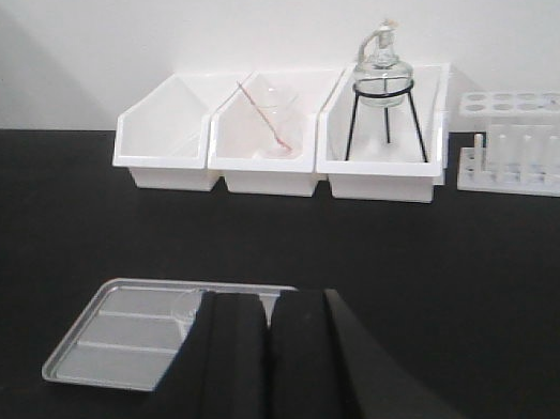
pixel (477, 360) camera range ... 473 millimetres.
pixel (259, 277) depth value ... 604 millimetres.
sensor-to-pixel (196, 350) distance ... 96 millimetres.
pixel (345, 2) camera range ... 779 millimetres.
